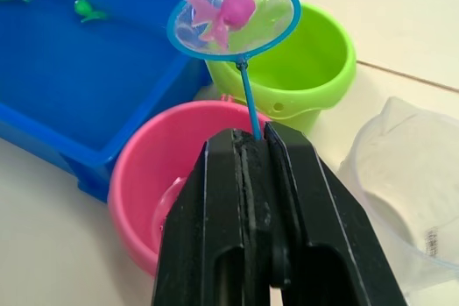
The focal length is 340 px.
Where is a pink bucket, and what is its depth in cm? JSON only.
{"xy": [159, 196], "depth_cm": 23.4}
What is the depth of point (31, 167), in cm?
27.2
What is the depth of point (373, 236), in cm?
5.9
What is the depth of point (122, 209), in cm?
17.7
